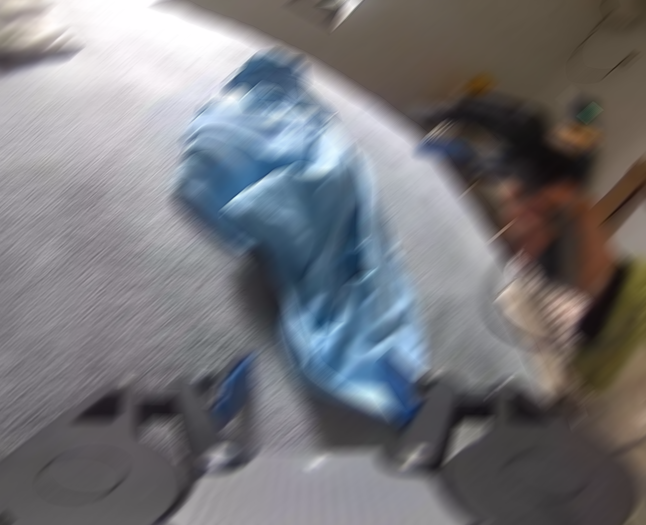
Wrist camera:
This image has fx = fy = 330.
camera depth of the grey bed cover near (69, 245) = 5.1 inches
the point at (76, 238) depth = 5.3 inches
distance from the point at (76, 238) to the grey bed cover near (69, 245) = 0.2 inches
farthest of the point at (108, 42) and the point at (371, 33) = The point at (371, 33)
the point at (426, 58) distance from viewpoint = 53.9 inches
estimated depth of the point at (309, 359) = 6.0 inches
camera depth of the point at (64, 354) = 4.0 inches
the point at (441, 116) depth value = 10.4 inches
